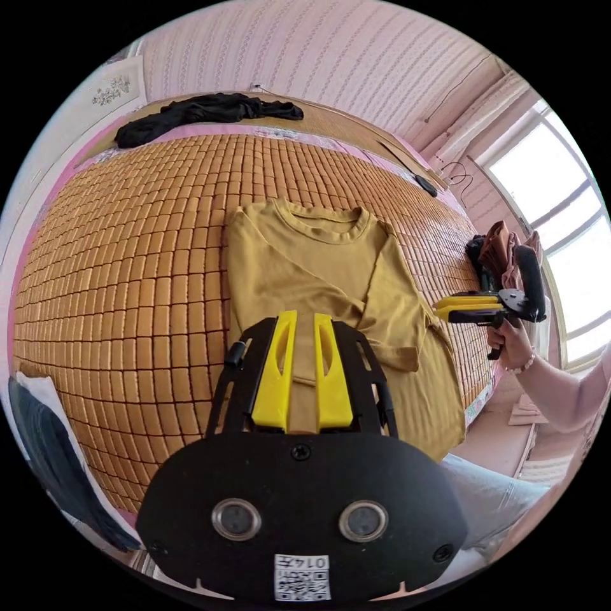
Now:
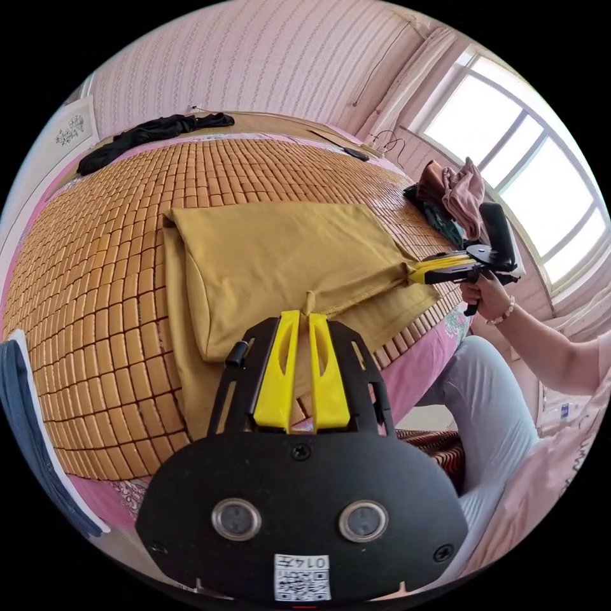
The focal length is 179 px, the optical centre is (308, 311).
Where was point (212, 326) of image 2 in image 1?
hidden
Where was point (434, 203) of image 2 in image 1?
[492, 273]
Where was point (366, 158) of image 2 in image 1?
[435, 192]
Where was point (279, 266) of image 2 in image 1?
hidden
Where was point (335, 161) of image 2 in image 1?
[410, 198]
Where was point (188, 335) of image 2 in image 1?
hidden
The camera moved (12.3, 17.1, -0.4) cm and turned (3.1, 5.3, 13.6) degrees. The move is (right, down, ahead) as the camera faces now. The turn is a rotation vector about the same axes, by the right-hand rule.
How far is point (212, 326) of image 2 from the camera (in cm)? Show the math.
Same point in image 1: hidden, so can't triangulate
Depth by eye ≈ 19.9 cm
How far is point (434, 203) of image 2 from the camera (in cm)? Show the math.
Same point in image 1: (492, 273)
Lens distortion: too large to triangulate
Depth by eye ≈ 59.7 cm
